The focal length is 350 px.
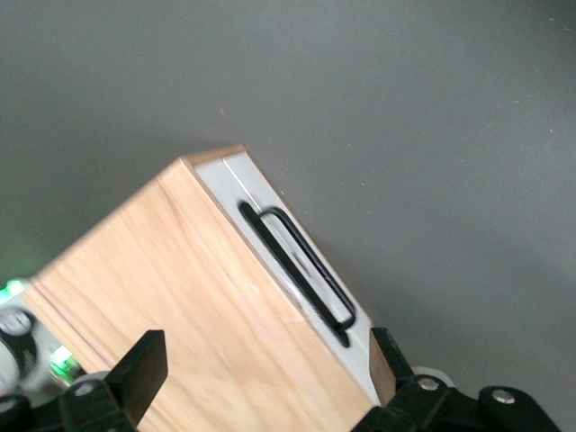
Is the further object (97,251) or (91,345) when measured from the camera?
(91,345)

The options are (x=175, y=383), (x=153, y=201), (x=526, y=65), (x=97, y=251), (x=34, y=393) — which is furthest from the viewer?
(x=34, y=393)

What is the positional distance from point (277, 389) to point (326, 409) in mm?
55

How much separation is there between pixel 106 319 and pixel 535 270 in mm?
574

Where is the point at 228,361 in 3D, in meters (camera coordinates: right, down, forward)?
(-0.066, 0.149, 0.366)

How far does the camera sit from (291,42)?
0.471m

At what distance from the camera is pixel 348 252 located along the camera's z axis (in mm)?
538

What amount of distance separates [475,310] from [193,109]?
52.4 cm

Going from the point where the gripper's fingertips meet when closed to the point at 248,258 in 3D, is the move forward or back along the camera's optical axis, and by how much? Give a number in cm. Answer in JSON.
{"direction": "forward", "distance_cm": 16.8}

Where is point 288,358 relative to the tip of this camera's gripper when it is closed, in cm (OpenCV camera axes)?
(0.8, 7.9, 19.0)

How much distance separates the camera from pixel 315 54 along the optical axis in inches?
18.54

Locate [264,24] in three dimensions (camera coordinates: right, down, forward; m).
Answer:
(-0.036, -0.264, 0.470)

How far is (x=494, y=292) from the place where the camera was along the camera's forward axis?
52.3 cm

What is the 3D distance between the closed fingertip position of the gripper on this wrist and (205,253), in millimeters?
190

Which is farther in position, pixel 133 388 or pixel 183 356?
pixel 183 356

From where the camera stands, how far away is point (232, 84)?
49.6 cm

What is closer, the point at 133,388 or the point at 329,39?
the point at 133,388

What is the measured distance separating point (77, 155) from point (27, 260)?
0.234 meters

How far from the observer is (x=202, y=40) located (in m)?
0.486

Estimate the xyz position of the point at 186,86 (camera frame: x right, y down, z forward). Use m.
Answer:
(-0.152, -0.194, 0.506)

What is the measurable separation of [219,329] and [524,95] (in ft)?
1.558

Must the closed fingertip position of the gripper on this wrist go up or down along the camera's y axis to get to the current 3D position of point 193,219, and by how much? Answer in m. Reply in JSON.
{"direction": "up", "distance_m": 0.063}

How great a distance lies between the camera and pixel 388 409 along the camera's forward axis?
0.290 ft

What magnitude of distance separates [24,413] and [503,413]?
0.131 metres

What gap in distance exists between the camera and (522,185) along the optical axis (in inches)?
18.81

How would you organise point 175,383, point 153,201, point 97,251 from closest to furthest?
1. point 153,201
2. point 97,251
3. point 175,383

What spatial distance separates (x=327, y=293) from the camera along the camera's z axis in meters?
0.444
